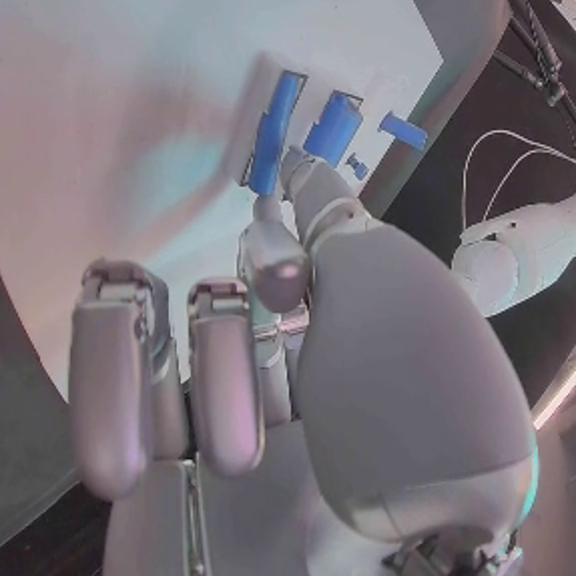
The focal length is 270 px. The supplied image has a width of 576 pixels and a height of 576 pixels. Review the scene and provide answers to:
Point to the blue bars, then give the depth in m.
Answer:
[279,127], 0.111 m

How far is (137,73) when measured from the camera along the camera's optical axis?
2.83 inches

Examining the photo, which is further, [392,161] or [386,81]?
[392,161]

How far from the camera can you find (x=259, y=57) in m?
0.101

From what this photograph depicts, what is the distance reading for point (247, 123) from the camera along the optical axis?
121mm

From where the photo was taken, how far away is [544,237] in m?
0.269

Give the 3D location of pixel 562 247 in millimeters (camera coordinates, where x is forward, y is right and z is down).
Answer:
(265, 408, -39)

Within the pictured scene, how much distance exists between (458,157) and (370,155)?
0.457 meters

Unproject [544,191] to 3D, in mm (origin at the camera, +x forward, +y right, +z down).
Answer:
(451, 632, -182)

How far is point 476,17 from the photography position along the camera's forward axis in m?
0.214

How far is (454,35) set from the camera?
21.1cm

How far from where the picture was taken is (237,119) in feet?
0.393

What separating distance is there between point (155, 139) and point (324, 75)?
0.099m

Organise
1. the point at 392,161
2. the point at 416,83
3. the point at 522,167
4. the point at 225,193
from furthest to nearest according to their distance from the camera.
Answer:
the point at 522,167 → the point at 392,161 → the point at 416,83 → the point at 225,193

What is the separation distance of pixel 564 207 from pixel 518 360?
0.872 meters

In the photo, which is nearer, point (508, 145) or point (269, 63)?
point (269, 63)

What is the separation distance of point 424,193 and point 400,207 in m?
0.075

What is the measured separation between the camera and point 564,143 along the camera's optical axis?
15.07 inches
